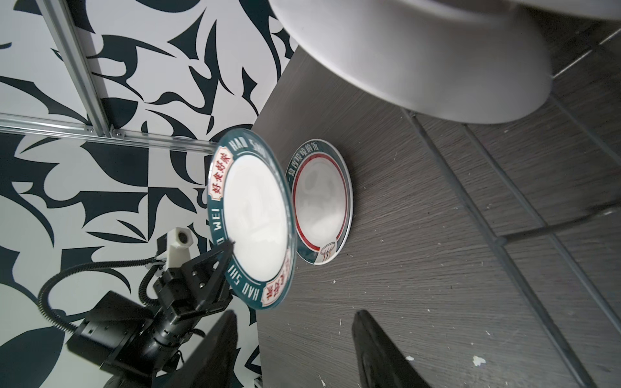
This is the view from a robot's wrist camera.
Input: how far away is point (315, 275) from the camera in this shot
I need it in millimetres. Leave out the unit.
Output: 407
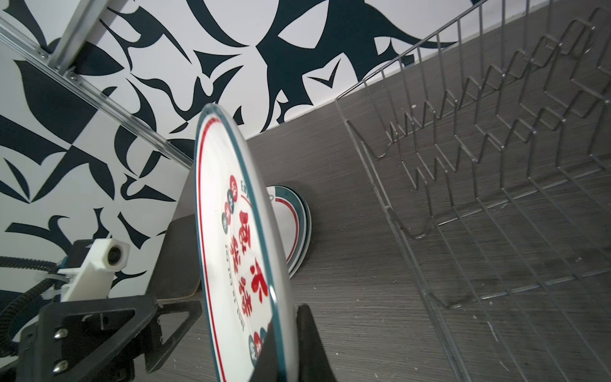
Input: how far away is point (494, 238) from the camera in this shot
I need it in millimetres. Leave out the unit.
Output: 247
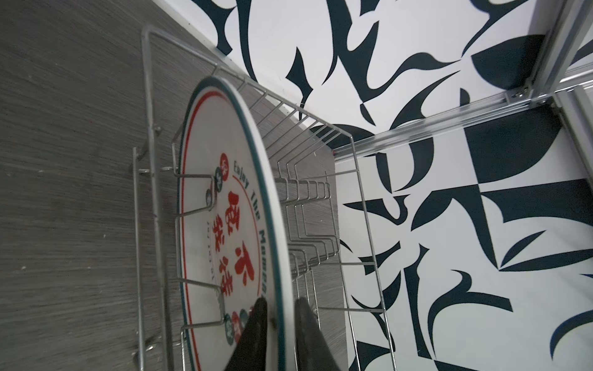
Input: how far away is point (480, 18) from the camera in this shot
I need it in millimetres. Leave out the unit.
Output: 328
